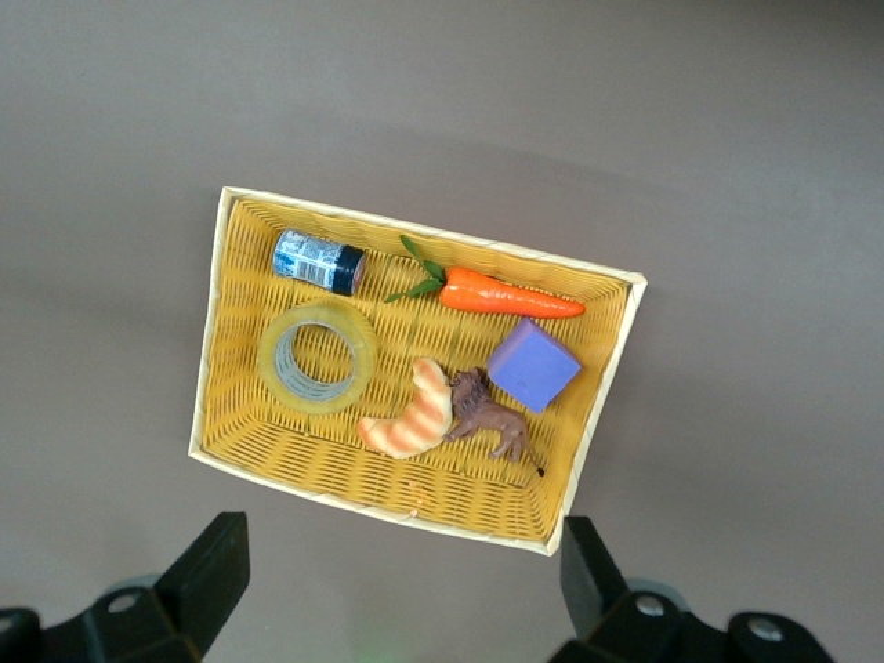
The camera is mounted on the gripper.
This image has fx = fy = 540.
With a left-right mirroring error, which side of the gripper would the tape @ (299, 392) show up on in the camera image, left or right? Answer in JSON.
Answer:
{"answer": "right"}
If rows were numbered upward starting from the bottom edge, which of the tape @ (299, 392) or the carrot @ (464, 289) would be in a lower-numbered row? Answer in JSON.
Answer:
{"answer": "the tape"}
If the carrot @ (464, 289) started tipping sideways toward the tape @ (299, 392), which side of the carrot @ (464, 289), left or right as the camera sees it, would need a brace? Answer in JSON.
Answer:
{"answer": "left"}
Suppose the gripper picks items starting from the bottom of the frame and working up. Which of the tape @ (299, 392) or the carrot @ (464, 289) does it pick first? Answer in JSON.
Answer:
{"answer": "the tape"}
